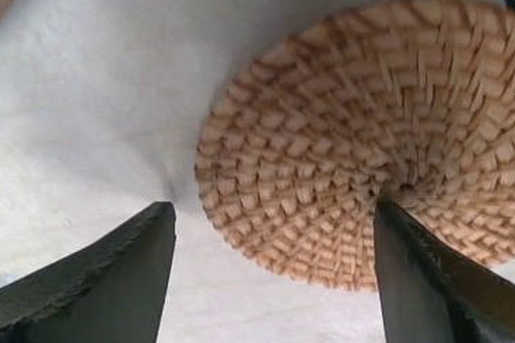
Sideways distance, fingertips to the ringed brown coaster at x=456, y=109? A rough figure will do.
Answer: right 4 centimeters
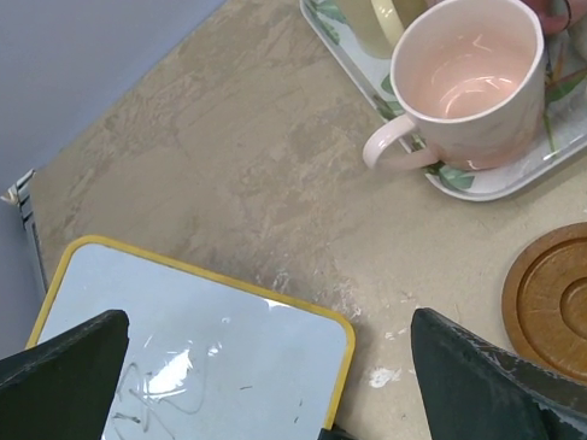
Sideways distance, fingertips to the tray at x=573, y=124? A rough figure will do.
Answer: right 20 centimeters
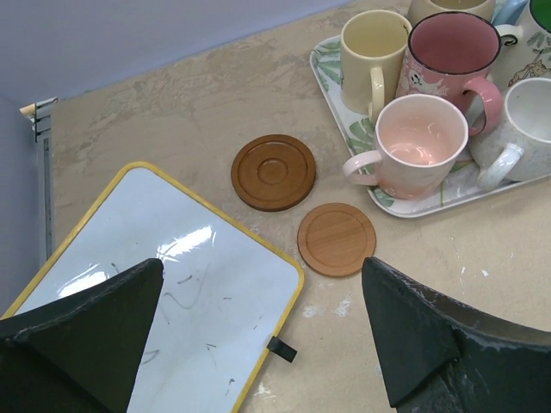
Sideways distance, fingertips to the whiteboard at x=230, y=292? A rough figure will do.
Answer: left 4 centimeters
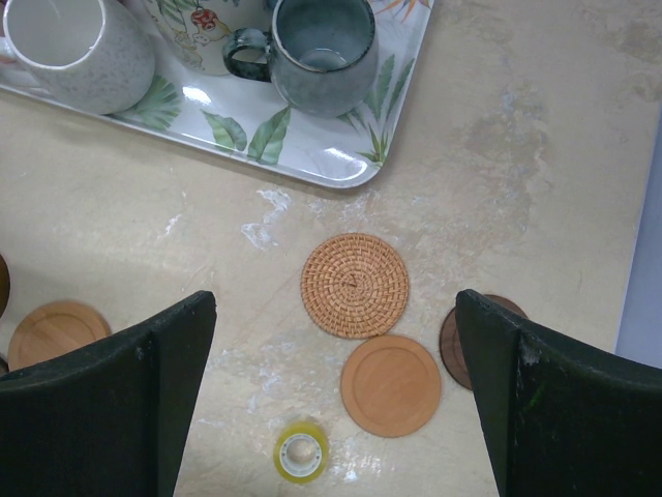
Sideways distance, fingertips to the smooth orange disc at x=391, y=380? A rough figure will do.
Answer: right 5 centimeters
